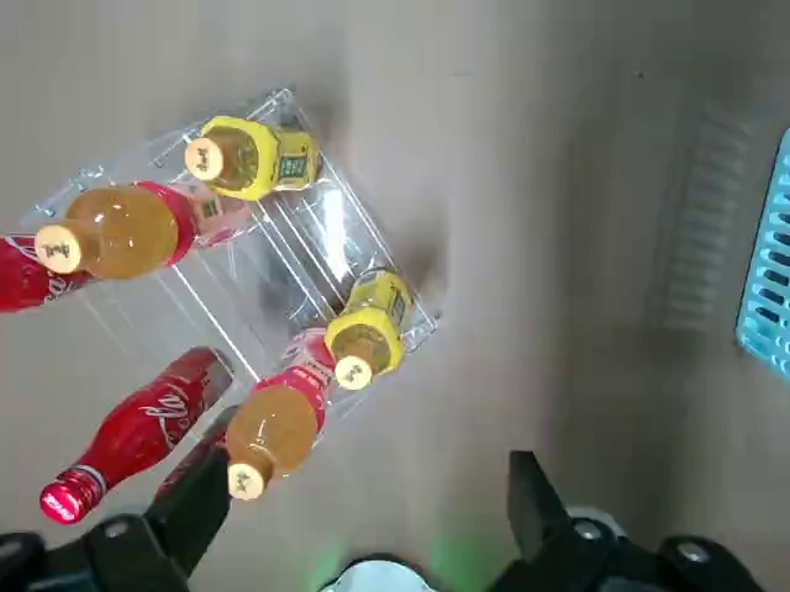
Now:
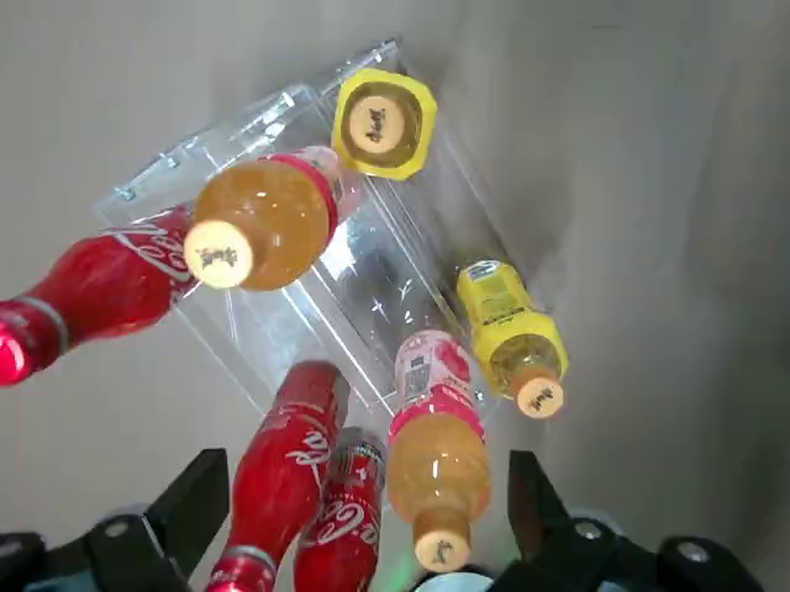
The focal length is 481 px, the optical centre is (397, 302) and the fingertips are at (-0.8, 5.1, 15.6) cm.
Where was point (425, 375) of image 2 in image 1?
[291, 361]
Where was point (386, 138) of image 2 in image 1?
[210, 168]
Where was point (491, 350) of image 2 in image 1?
[332, 337]
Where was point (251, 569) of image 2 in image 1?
[84, 481]
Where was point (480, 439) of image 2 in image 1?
[314, 409]
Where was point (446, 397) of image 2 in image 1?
[293, 376]
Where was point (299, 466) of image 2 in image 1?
[148, 417]
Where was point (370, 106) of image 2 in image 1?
[199, 146]
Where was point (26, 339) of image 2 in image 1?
out of view
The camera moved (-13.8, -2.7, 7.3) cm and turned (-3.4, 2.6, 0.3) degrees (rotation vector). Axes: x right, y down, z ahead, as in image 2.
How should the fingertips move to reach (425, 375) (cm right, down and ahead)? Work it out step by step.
Same point in image 1: (291, 361)
Lens distortion: small
Corrected for the turn = (291, 361) rotated by (3.4, -2.6, -0.3) degrees = (269, 333)
Shift in x = 269 - 425 = -156 px
Pixels from centre = 269 - 397 = -128 px
Depth = (focal length * move right - pixels from centre * move ahead) / shift = (481 * (-13.8) - (-128) * 7.3) / (-156) = (-6637.8 - (-934.4)) / (-156) = -5703.4 / (-156) = 36.6 cm
Right of the camera = (x - centre x) * depth / focal length = (425 - 397) * 36.6 / 481 = 2.1 cm
Down from the camera = (y - centre y) * depth / focal length = (375 - 302) * 36.6 / 481 = 5.6 cm
From the fingertips = (right, down, depth) - fingertips = (2.1, 5.6, 36.6) - (-0.8, 5.1, 15.6) = (2.9, 0.5, 21.0) cm
Between the fingers? no
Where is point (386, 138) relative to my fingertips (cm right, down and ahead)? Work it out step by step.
Same point in image 1: (210, 168)
Lens distortion: small
Corrected for the turn = (210, 168) rotated by (3.4, -2.6, -0.3) degrees = (180, 135)
Shift in x = 180 - 386 = -206 px
Pixels from centre = 180 - 397 = -217 px
Depth = (focal length * move right - pixels from centre * move ahead) / shift = (481 * (-13.8) - (-217) * 7.3) / (-206) = (-6637.8 - (-1584.1)) / (-206) = -5053.7 / (-206) = 24.5 cm
Right of the camera = (x - centre x) * depth / focal length = (386 - 397) * 24.5 / 481 = -0.6 cm
Down from the camera = (y - centre y) * depth / focal length = (138 - 302) * 24.5 / 481 = -8.4 cm
From the fingertips = (right, down, depth) - fingertips = (-0.6, -8.4, 24.5) - (-0.8, 5.1, 15.6) = (0.2, -13.5, 8.9) cm
Between the fingers? no
